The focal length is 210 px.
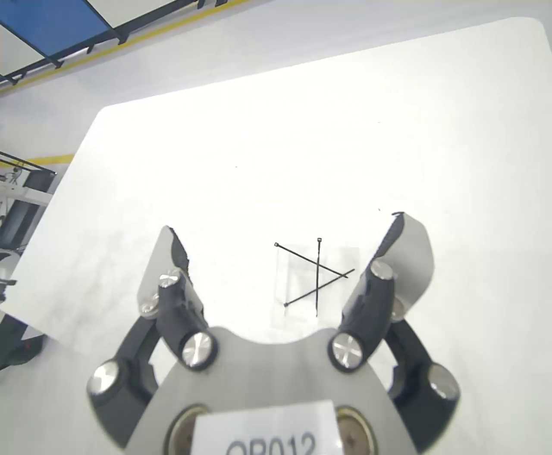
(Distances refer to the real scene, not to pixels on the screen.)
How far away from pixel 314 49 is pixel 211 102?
1.202m

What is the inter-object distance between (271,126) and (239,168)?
0.318 feet

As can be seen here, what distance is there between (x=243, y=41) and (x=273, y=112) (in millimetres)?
1648

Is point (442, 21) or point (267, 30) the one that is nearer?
point (442, 21)

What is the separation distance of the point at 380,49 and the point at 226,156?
318 millimetres

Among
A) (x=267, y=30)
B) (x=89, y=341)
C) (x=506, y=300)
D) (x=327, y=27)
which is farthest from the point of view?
(x=267, y=30)

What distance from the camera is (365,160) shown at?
0.912ft

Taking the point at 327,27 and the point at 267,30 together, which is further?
the point at 267,30

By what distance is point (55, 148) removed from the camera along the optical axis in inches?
76.80

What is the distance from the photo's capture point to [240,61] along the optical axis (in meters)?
1.434

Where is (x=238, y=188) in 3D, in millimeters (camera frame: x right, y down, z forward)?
(-68, -50, 334)

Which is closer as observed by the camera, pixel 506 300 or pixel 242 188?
pixel 506 300

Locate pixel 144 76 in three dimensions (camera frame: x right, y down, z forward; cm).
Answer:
(-127.5, -133.8, 181.5)

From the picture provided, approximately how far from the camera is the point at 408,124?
0.891 feet

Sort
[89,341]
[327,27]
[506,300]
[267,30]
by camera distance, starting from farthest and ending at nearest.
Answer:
1. [267,30]
2. [327,27]
3. [89,341]
4. [506,300]

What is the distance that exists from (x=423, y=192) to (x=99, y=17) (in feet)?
11.622

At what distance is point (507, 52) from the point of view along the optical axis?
256 millimetres

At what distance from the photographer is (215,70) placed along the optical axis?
4.921 ft

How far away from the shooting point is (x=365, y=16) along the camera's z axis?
1.173 m

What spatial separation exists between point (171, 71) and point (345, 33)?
1.455 meters

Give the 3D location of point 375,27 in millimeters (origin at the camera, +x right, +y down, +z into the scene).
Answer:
(562, -1106, 1125)

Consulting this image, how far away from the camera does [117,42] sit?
2222mm

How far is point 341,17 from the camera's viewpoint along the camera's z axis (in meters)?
1.232
